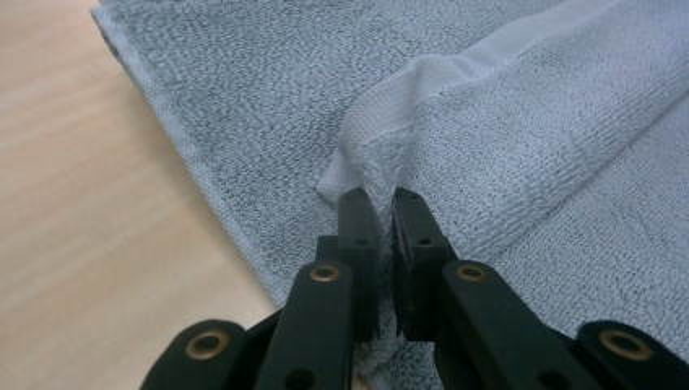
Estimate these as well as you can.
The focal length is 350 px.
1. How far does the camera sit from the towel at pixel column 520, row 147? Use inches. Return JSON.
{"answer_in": 5.1}
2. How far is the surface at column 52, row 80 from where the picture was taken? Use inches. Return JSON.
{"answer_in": 5.6}
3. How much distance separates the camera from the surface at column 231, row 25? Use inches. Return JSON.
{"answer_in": 5.8}
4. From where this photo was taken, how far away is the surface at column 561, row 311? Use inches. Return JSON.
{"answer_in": 3.9}
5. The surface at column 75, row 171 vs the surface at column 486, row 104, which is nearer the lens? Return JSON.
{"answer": "surface at column 75, row 171"}
